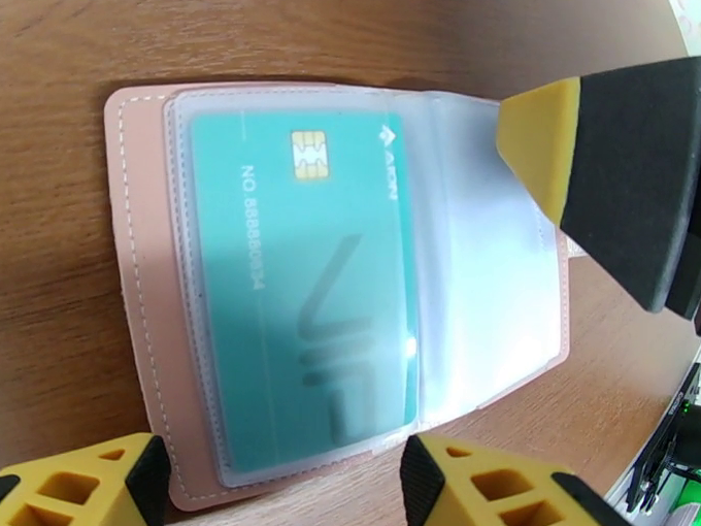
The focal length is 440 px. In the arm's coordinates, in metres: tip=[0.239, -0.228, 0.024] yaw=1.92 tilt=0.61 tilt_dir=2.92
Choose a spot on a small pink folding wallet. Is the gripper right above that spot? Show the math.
Small pink folding wallet: at (342, 276)
Going straight down, the gripper lands at: (283, 428)
Gap right in the picture ≈ 0.015 m
Gap up in the picture ≈ 0.039 m
Picture right, in the arm's axes = (cos(yaw), sin(yaw)) = (cos(1.92), sin(1.92)) = (-0.342, 0.940)
Picture up, in the arm's axes = (-sin(yaw), cos(yaw)) = (-0.940, -0.342)
Move = gap right × picture right + gap up × picture up = 0.015 × (-0.342, 0.940) + 0.039 × (-0.940, -0.342) = (-0.042, 0.001) m
Goal = tip + move = (0.239, -0.228) + (-0.042, 0.001) = (0.197, -0.227) m
Length of the move = √((-0.042)² + 0.001²) = 0.042 m
Lined up (within 0.02 m)? 0.042 ≥ 0.02, so no
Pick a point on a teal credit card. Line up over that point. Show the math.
Teal credit card: at (303, 207)
Going straight down, the gripper lands at: (283, 428)
Gap right in the picture ≈ 0.004 m
Gap up in the picture ≈ 0.056 m
Picture right, in the arm's axes = (cos(yaw), sin(yaw)) = (cos(1.92), sin(1.92)) = (-0.342, 0.940)
Picture up, in the arm's axes = (-sin(yaw), cos(yaw)) = (-0.940, -0.342)
Move = gap right × picture right + gap up × picture up = 0.004 × (-0.342, 0.940) + 0.056 × (-0.940, -0.342) = (-0.054, -0.015) m
Goal = tip + move = (0.239, -0.228) + (-0.054, -0.015) = (0.185, -0.243) m
Length of the move = √((-0.054)² + (-0.015)²) = 0.056 m
Lined up before the move (within 0.02 m)? 0.056 ≥ 0.02, so no
